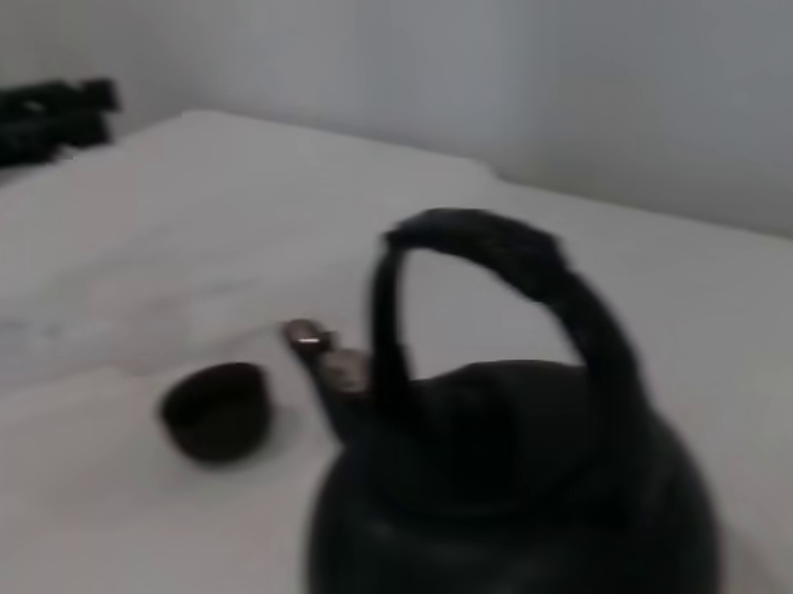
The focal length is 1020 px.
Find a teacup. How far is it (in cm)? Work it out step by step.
Pixel: (216, 413)
Edges: (206, 369), (227, 462)
Span in the image = √((227 − 206)² + (462 − 369)²) = 95 px
Physical span ≈ 4.6 cm
Distance from the camera = focal length × physical span ÷ span in the image = 1020 × 4.6 ÷ 95 = 49.4 cm
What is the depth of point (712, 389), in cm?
48.6
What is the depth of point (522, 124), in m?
0.773
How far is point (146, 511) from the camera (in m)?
0.458
